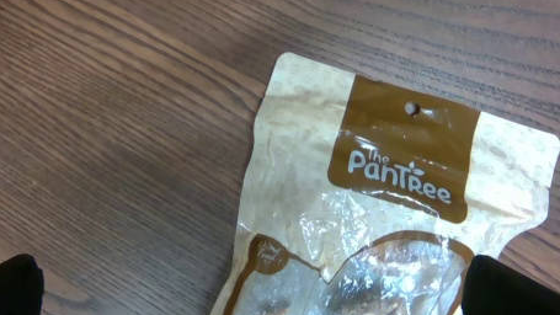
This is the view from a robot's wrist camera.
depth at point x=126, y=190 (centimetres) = 23.0
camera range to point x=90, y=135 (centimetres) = 22.8
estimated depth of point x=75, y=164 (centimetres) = 22.9
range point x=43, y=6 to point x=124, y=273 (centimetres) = 16.7
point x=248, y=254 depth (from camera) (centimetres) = 22.4
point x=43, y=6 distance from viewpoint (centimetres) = 22.2
